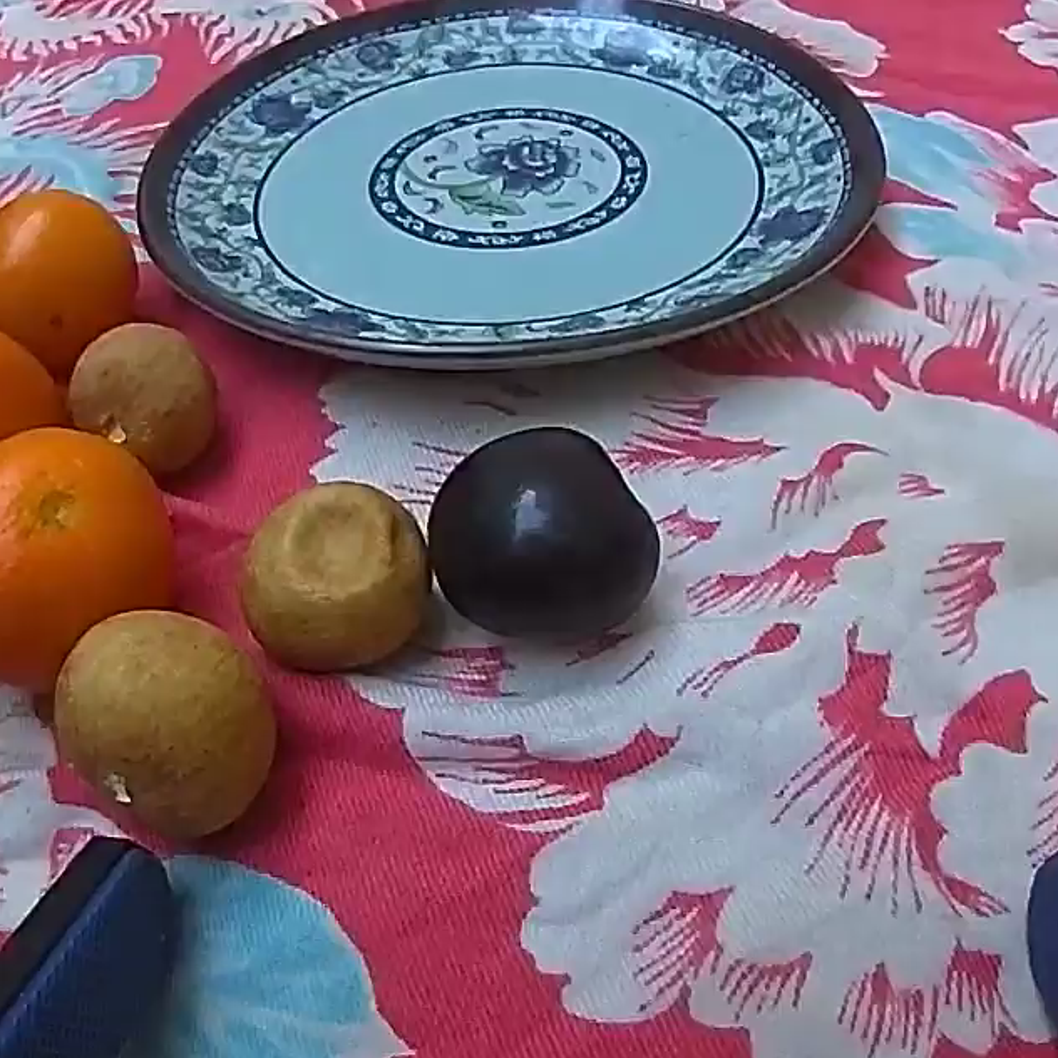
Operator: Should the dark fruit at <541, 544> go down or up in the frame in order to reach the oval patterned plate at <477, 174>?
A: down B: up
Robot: B
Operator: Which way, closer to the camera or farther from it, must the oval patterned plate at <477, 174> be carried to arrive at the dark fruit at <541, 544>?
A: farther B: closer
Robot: B
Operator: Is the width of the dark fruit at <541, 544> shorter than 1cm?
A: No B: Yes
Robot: A
